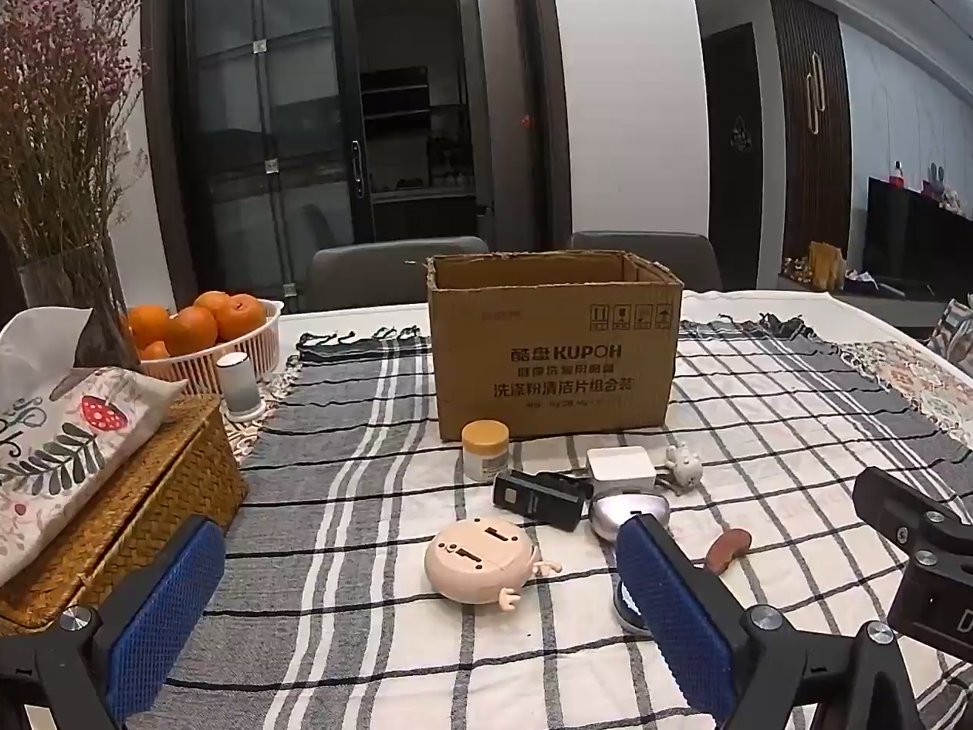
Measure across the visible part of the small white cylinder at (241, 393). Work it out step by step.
Real span ≈ 8.2 cm
Edge pixels: (229, 352), (249, 420)
Span in pixels = √((249 - 229)² + (420 - 352)²) = 71 px
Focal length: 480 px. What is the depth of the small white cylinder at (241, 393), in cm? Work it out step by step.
Distance from the camera = focal length × real span / span in pixels = 480 × 8.2 / 71 = 55.4 cm
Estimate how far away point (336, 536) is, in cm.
34.8
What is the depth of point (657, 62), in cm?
127.7
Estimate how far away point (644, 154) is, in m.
1.439
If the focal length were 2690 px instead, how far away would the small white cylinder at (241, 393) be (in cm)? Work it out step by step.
Distance from the camera = focal length × real span / span in pixels = 2690 × 8.2 / 71 = 310.7 cm
